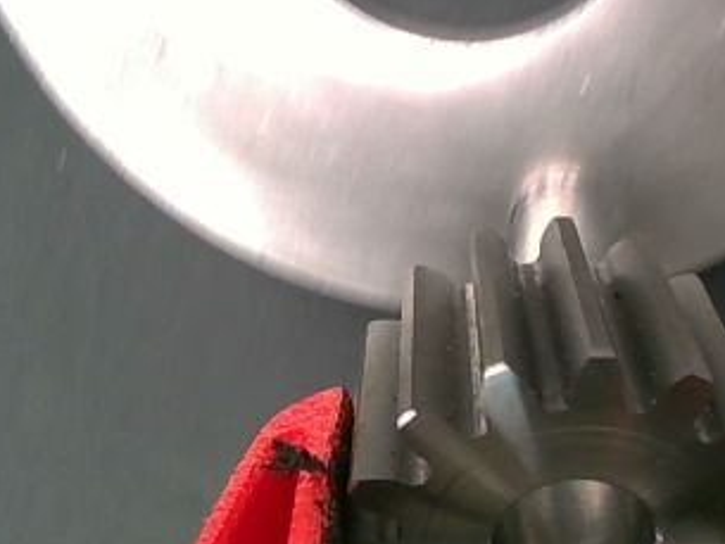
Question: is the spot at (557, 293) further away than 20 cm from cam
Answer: no

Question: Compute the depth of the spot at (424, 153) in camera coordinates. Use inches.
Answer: 5.4 in

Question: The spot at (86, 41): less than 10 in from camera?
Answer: yes

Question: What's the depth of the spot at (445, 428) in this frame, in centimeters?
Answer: 8.0 cm

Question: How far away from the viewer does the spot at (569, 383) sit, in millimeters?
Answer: 77 mm

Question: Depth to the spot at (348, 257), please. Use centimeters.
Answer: 15.0 cm

